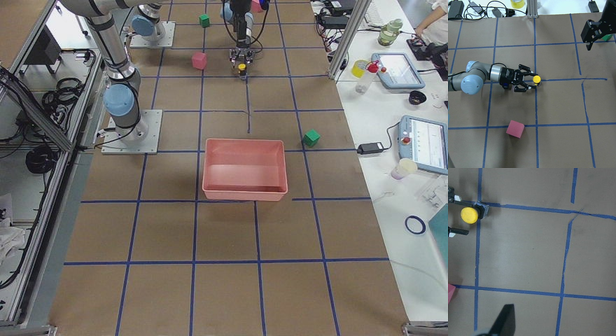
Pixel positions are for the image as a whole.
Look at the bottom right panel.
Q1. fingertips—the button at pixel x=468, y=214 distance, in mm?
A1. Looks like 348 mm.

